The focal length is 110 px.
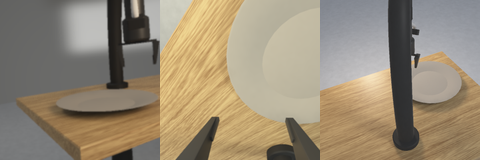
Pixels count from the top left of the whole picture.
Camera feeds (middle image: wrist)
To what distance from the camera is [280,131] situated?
279 millimetres

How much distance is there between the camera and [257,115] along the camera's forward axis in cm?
25.9

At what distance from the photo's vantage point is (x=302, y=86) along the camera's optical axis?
201 mm

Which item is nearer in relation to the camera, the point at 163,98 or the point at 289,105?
the point at 289,105

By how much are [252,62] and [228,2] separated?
0.287 feet

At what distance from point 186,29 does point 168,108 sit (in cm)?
19.1

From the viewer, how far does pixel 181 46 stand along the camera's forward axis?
0.20m

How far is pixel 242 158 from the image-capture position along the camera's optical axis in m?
0.37

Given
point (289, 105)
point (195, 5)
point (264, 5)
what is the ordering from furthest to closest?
point (289, 105), point (195, 5), point (264, 5)

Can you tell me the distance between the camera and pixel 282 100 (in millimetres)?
219

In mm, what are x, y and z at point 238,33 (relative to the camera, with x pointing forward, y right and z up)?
(156, -2, 64)

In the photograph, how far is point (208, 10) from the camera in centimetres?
16.3

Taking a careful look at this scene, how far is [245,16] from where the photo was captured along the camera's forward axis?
0.14 meters

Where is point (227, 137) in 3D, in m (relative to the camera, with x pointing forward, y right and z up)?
(0.313, -0.032, -0.156)

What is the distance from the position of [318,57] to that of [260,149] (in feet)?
0.96

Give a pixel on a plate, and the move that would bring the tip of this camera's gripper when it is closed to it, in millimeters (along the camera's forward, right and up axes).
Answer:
(295,58), offset (53, 77, 77)

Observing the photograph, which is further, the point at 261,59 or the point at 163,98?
the point at 163,98
